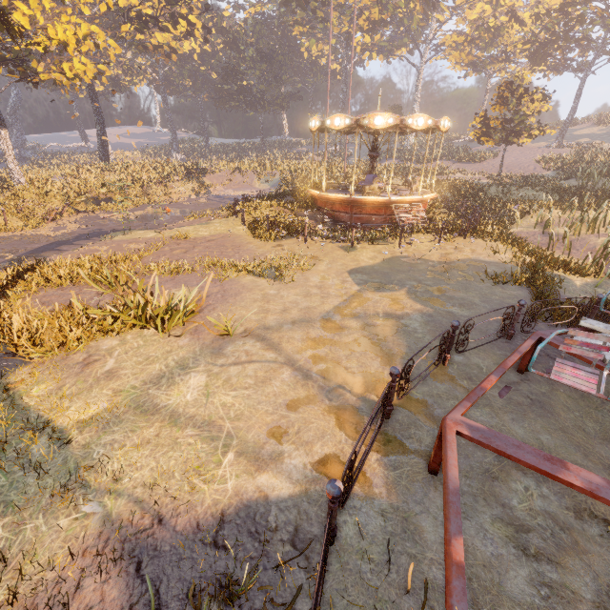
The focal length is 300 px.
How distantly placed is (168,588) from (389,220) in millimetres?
16912

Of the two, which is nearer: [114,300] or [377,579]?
[377,579]

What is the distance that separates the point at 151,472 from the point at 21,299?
6567 millimetres

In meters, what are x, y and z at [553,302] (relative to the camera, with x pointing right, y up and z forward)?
(6.61, 0.06, 8.12)

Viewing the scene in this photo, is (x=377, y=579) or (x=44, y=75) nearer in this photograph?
(x=377, y=579)

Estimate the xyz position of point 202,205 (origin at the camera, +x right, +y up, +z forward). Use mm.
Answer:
(-8078, 7853, 24047)

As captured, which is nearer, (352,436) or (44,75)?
(352,436)

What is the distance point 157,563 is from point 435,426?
12.7 ft

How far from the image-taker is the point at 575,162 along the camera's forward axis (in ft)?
89.9

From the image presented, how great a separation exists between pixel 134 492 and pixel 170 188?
29686 millimetres

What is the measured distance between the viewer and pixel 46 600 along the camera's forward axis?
268cm

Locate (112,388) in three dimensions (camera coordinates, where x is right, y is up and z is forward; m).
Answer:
(-3.21, -1.40, 5.11)

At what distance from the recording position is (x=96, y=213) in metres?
20.7

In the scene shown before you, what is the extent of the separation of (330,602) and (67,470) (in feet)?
11.1

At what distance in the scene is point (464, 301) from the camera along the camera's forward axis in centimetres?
842

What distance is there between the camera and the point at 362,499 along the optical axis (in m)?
3.70

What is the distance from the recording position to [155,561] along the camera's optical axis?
9.54ft

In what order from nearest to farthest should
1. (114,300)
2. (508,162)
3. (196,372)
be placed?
(196,372) < (114,300) < (508,162)

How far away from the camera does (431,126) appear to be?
48.7 feet

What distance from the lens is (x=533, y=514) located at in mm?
3553

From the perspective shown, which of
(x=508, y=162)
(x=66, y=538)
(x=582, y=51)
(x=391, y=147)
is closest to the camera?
(x=66, y=538)

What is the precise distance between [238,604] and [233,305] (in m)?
5.94

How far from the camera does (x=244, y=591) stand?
2662 millimetres
